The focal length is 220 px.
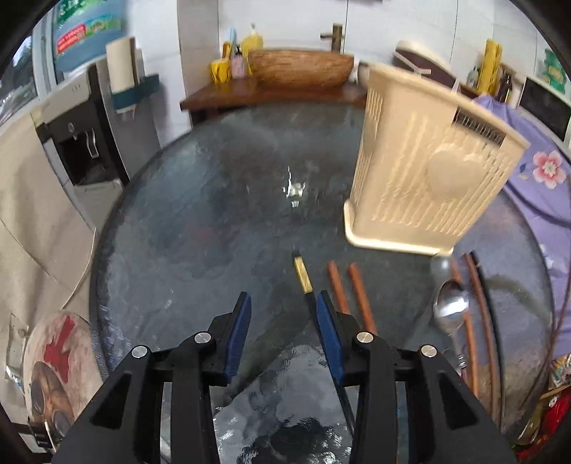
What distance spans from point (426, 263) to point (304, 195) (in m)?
0.156

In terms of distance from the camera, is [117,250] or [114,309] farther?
[117,250]

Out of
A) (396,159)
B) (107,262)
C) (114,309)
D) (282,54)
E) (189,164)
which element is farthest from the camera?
(282,54)

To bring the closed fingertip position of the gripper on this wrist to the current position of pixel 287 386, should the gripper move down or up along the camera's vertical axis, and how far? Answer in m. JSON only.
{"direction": "down", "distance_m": 0.067}

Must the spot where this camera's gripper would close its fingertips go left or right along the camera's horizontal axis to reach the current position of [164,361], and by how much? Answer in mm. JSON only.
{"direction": "left", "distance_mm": 44}

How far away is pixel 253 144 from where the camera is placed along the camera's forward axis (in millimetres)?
329

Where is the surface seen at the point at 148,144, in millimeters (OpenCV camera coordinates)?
(-525, -370, 663)

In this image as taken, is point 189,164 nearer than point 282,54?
Yes

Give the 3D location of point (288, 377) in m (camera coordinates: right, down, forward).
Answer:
(0.002, 0.097, 0.132)

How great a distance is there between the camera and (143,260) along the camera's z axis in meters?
0.188

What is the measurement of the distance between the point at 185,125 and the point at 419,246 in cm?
84.0

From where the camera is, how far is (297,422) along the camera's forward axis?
0.363 ft

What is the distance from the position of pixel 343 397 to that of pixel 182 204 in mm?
253

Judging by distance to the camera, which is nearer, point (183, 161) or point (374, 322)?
point (374, 322)

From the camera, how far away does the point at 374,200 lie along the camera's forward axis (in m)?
0.162

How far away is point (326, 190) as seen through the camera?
0.847ft

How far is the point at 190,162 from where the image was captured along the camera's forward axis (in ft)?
0.975

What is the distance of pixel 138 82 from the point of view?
394 mm

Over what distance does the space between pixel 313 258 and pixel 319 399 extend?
12.1 centimetres

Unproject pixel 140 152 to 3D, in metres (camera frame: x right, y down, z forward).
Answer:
(-0.529, -0.320, 0.623)

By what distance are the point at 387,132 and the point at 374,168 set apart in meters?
0.032

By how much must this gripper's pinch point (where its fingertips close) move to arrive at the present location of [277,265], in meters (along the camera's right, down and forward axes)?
(-0.007, -0.013, 0.060)

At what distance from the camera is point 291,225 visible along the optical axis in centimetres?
22.0

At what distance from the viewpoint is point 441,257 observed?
197 millimetres

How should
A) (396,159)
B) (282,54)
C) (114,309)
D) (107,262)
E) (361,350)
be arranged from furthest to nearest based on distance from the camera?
1. (282,54)
2. (107,262)
3. (114,309)
4. (396,159)
5. (361,350)

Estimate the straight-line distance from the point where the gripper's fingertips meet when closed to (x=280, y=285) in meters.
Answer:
0.048
